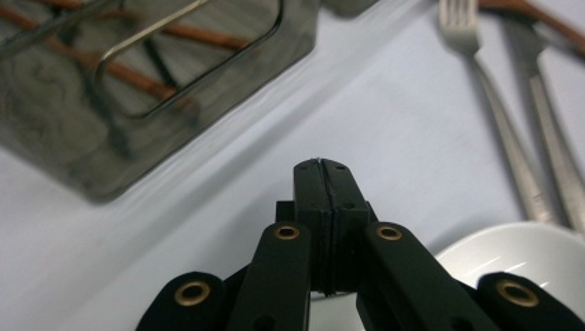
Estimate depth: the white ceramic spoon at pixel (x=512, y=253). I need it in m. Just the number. 0.114
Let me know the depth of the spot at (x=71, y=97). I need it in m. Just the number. 0.093
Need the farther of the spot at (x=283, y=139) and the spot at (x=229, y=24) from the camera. spot at (x=229, y=24)
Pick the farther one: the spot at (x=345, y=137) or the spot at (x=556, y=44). spot at (x=556, y=44)
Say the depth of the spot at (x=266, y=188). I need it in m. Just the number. 0.141
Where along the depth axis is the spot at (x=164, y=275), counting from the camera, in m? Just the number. 0.123
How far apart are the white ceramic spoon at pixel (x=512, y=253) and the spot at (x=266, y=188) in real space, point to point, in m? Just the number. 0.103
